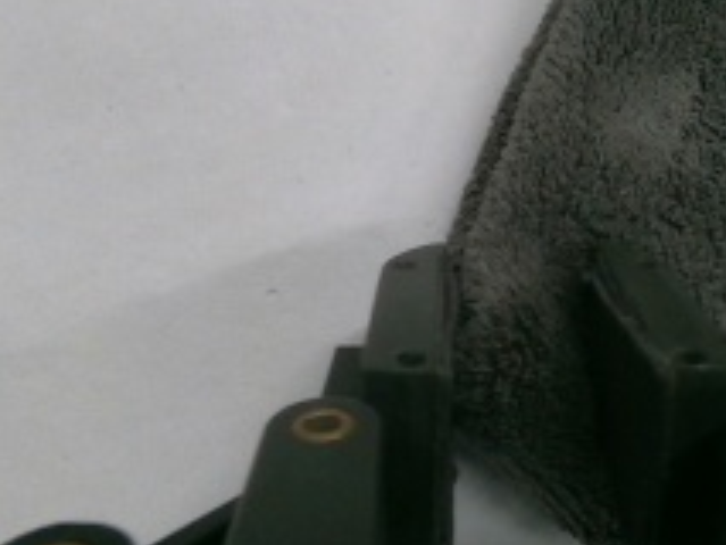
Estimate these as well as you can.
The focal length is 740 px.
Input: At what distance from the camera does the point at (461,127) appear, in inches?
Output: 5
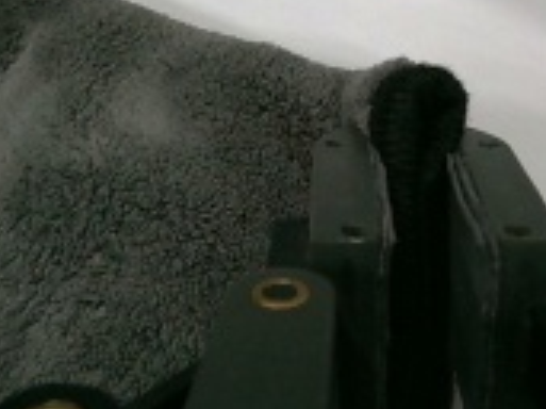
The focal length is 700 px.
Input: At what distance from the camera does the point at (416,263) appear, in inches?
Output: 4
